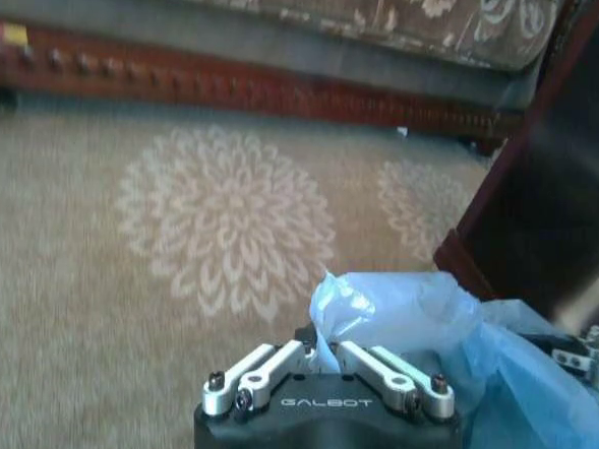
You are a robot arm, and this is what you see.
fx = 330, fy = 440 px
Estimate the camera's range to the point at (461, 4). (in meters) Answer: 0.769 m.
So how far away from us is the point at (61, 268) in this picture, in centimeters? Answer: 48.8 cm.
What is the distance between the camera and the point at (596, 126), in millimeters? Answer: 540 mm.
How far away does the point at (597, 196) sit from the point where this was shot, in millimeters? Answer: 545 mm.
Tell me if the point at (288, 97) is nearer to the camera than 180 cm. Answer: Yes.
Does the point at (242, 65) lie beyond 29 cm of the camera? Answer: Yes.
